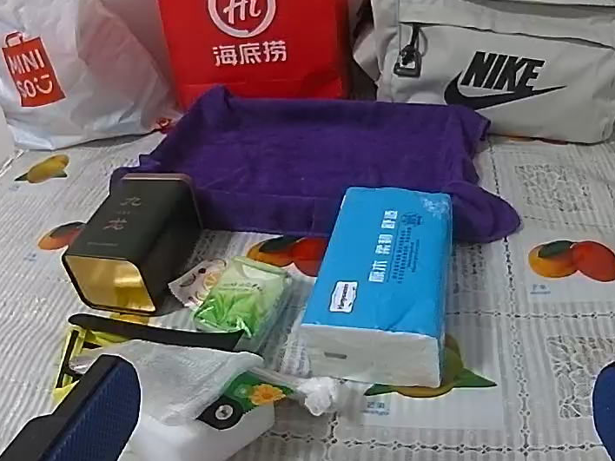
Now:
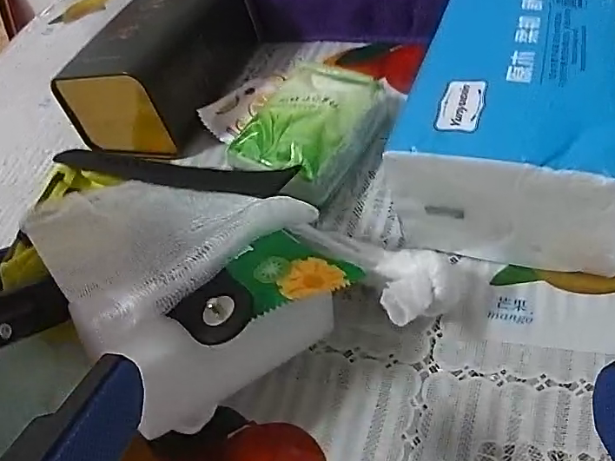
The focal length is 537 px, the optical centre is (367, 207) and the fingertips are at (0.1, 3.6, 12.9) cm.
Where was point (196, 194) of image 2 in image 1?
[182, 348]
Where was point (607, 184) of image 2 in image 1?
[422, 338]
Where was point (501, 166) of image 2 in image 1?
[365, 331]
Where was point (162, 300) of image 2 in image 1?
[188, 405]
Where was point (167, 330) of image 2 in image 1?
[196, 424]
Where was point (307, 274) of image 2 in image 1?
[262, 392]
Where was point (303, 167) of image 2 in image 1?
[245, 331]
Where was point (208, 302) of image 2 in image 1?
[218, 408]
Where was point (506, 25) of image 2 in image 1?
[371, 241]
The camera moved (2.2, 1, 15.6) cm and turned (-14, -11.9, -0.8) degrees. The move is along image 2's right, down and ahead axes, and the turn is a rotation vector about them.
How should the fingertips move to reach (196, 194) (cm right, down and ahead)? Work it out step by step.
Same point in image 1: (182, 348)
Lens distortion: too large to triangulate
Estimated depth ≈ 19.4 cm
Right of the camera ≈ -6.4 cm
Down from the camera ≈ -0.5 cm
Offset = (right, down, depth) - fingertips = (-6.4, -0.5, 19.4) - (0.1, 3.6, 12.9) = (-6.5, -4.1, 6.5) cm
Would the fingertips close on that exact spot? no
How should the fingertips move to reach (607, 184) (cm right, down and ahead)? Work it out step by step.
Same point in image 1: (422, 338)
Lens distortion: too large to triangulate
Estimated depth ≈ 16.1 cm
Right of the camera ≈ 7.8 cm
Down from the camera ≈ -0.8 cm
Offset = (right, down, depth) - fingertips = (7.8, -0.8, 16.1) - (0.1, 3.6, 12.9) = (7.7, -4.4, 3.2) cm
Would the fingertips close on that exact spot? no
